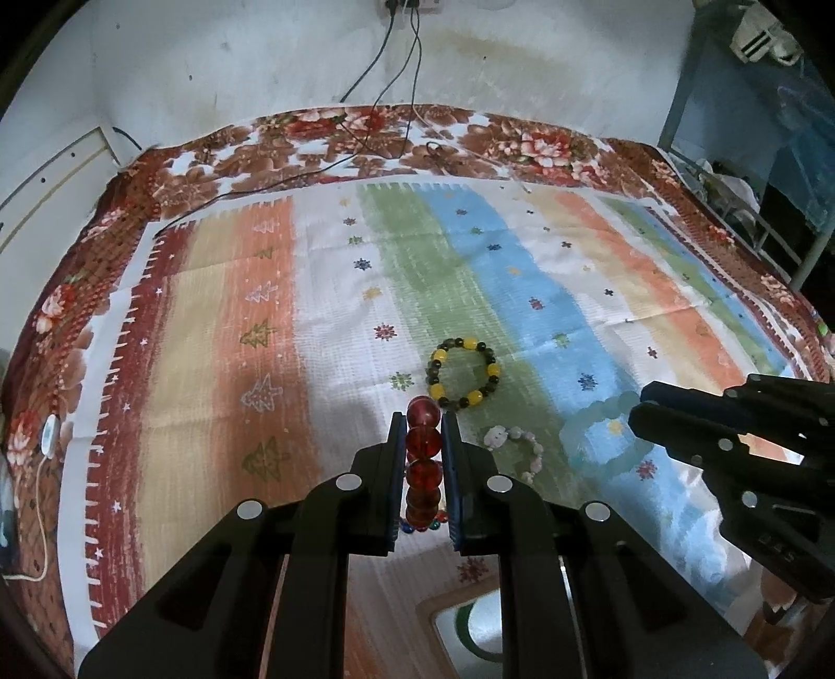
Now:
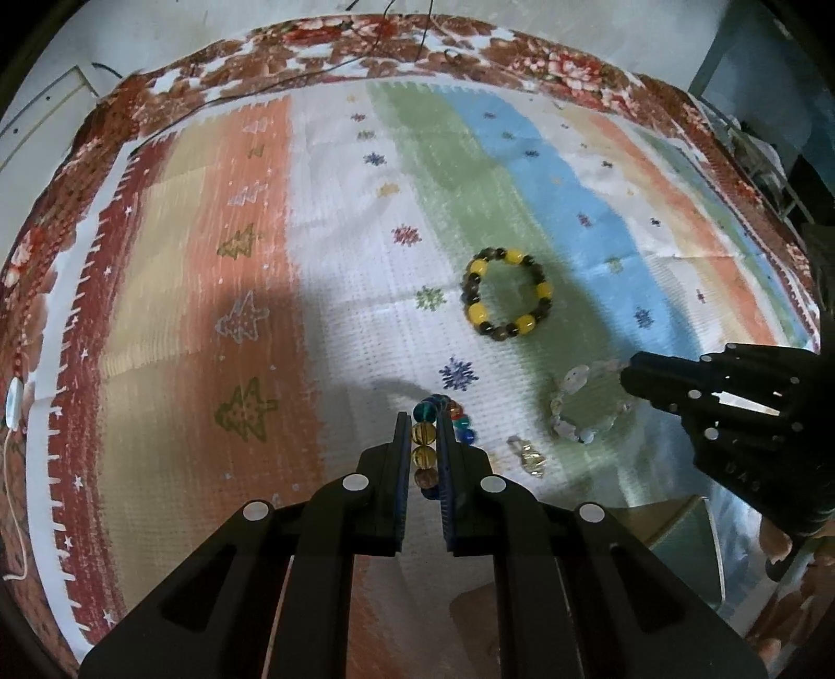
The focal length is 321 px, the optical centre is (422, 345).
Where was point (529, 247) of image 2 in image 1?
[485, 334]
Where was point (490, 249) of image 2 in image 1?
[451, 340]
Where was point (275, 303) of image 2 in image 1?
[287, 384]
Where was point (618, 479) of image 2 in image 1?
hidden
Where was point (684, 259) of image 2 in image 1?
[638, 321]
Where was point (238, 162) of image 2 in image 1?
[252, 262]
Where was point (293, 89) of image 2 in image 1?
[295, 189]
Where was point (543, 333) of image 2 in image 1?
[490, 403]
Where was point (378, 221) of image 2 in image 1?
[363, 321]
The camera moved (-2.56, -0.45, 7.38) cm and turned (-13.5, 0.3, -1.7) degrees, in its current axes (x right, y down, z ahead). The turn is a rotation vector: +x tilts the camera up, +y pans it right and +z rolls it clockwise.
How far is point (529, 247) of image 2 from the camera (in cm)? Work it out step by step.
In image 1: (485, 334)
Lens distortion: too large to triangulate
Depth by eye ~ 25.8 cm
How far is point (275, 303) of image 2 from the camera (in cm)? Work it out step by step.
In image 1: (287, 384)
Lens distortion: too large to triangulate
Depth by eye ~ 20.2 cm
